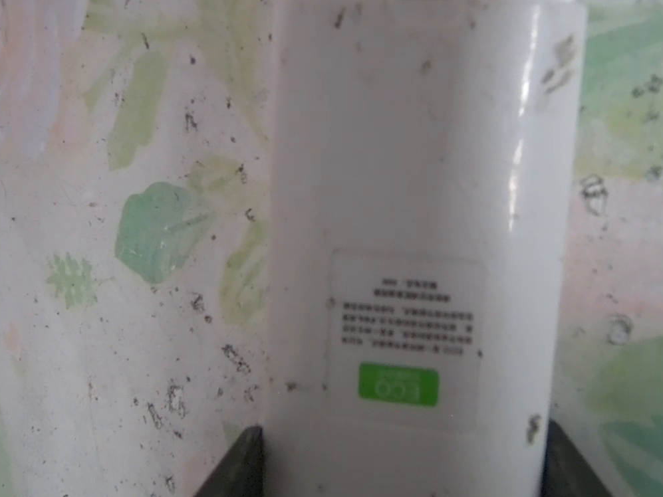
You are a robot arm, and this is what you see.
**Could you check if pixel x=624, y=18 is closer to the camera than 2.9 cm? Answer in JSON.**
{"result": false}

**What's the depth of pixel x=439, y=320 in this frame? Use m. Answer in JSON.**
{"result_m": 0.079}

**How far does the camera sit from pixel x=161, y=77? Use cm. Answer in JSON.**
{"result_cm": 14.8}

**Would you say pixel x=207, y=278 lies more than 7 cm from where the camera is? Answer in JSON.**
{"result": true}

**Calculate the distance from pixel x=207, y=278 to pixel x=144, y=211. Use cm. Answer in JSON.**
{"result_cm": 3.5}

